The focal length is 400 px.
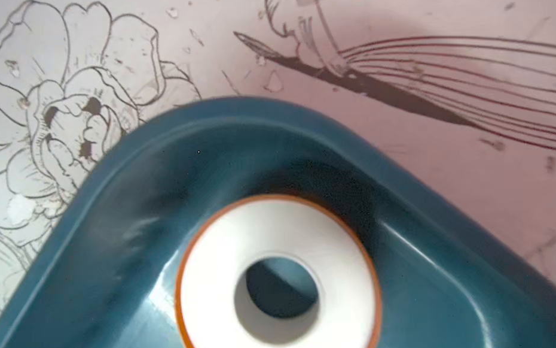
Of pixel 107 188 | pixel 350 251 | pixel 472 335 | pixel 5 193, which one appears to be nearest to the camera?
pixel 107 188

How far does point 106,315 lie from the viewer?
0.536 feet

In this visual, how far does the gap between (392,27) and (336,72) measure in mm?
26

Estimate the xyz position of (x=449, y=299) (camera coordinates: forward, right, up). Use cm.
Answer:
(15.6, 6.9, -4.7)

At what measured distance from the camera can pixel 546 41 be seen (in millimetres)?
145

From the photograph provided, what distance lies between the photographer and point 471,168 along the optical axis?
153mm

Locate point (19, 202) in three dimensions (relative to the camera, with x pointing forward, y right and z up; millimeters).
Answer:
(180, -110, -12)

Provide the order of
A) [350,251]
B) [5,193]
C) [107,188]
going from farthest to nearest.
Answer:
[5,193] > [350,251] > [107,188]

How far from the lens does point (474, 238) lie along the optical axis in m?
0.10

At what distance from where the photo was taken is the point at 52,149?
0.18 metres

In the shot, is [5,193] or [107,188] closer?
[107,188]

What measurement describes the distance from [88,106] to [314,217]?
0.10 m

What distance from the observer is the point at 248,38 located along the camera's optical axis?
161 millimetres

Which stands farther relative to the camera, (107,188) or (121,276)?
(121,276)

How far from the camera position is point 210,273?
14.1 cm

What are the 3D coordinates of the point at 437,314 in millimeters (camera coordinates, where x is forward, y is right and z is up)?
(157, 64, -52)

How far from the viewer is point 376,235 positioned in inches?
6.20

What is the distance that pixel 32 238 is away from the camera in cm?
18.1

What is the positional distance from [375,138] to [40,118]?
0.456ft

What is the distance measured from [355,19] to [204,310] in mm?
115

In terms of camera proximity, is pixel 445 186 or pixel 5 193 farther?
pixel 5 193

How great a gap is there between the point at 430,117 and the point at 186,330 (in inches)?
4.57

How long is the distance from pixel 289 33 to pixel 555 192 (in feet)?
0.39
